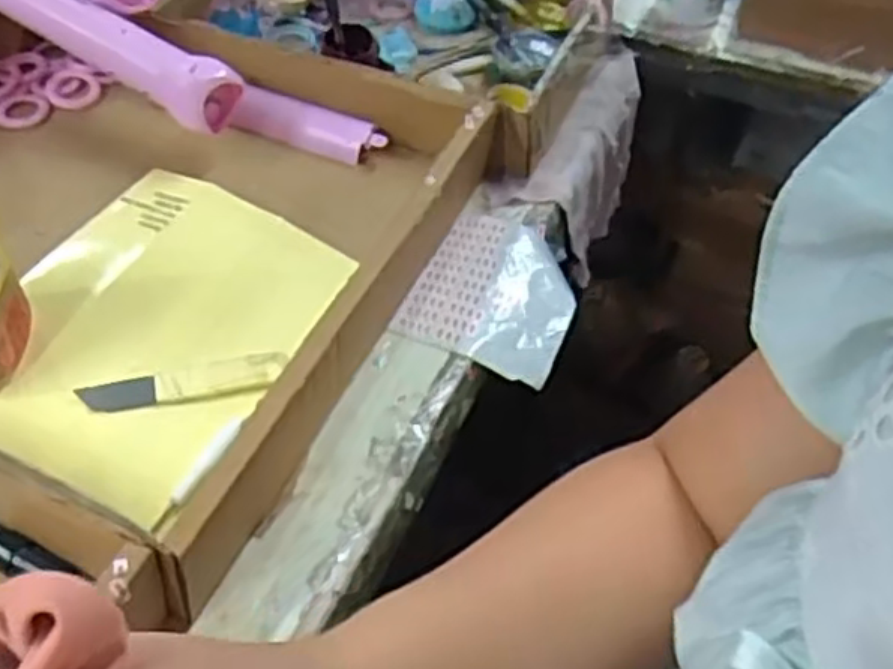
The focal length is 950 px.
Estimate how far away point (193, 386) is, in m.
0.479
